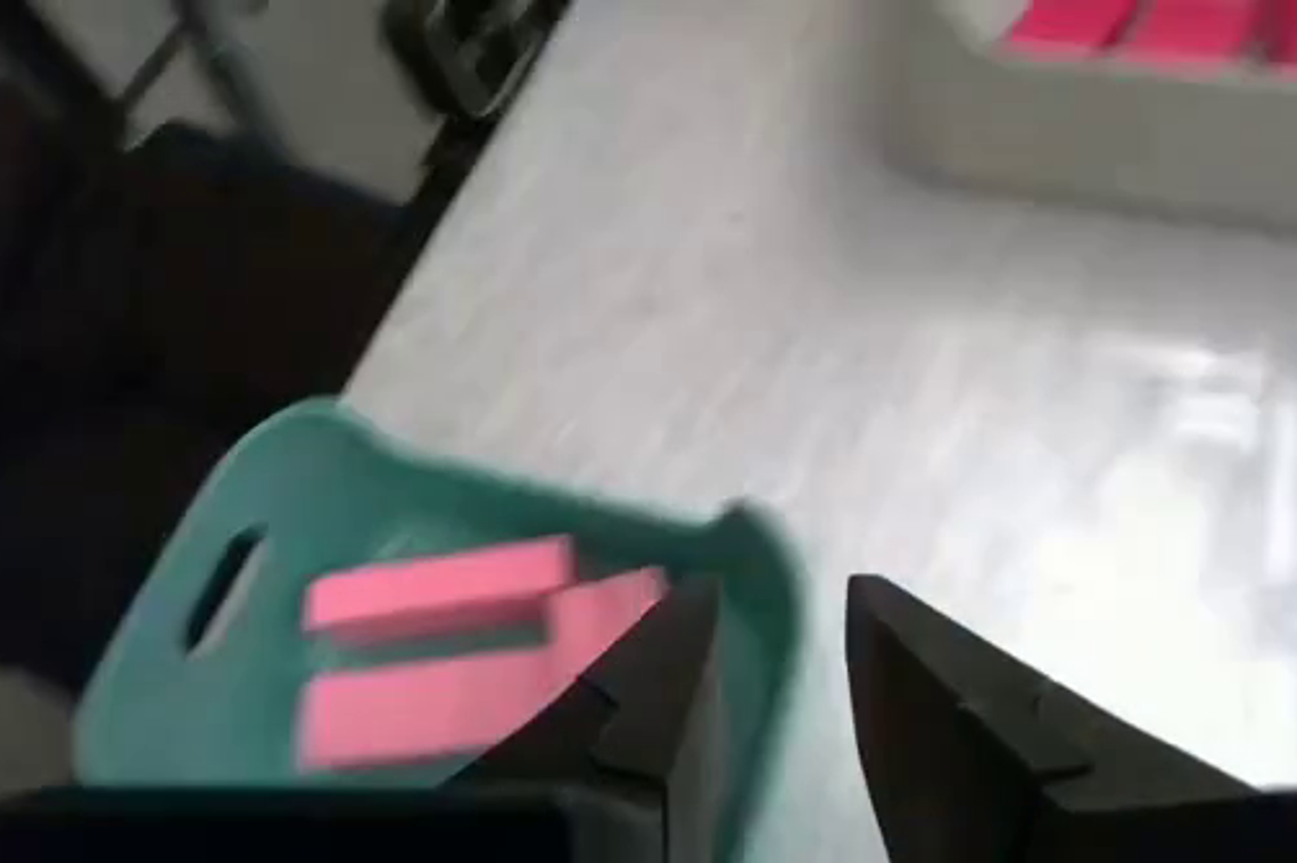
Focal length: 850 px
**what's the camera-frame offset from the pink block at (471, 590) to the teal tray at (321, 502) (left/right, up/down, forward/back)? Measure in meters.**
0.044 metres to the left, 0.023 metres up and 0.009 metres forward

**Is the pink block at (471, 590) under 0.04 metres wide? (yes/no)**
Yes

